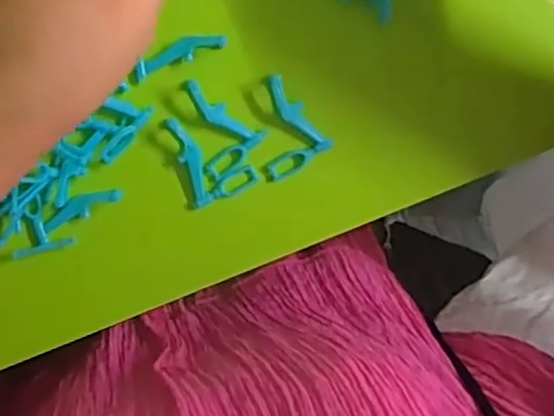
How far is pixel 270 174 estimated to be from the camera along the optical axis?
0.368m

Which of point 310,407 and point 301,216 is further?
point 301,216

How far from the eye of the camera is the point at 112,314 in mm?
395

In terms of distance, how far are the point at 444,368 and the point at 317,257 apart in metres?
0.109

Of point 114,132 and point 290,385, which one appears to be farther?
point 114,132

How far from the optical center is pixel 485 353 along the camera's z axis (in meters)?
0.426

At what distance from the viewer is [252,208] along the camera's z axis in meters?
0.412

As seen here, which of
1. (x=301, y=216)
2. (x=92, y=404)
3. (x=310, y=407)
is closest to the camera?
(x=310, y=407)

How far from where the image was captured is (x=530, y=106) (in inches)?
15.06

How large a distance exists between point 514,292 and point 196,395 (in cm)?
34.2

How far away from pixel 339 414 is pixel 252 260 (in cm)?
14.3

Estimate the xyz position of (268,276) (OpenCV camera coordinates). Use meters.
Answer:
(-0.006, 0.044, 0.436)

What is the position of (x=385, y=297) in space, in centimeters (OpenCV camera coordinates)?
(6.5, 5.4, 42.2)

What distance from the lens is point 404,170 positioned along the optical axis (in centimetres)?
39.4

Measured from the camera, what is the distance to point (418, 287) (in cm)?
94.2

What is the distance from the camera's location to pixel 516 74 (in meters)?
0.378

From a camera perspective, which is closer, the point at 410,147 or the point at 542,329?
the point at 410,147

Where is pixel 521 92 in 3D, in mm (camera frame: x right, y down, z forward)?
(132, -64, 381)

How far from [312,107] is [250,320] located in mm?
131

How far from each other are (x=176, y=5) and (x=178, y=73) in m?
0.036

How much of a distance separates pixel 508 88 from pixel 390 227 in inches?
22.14

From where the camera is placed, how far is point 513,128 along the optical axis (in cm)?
38.5

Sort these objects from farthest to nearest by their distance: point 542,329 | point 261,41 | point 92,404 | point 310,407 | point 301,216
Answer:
point 542,329
point 301,216
point 261,41
point 92,404
point 310,407
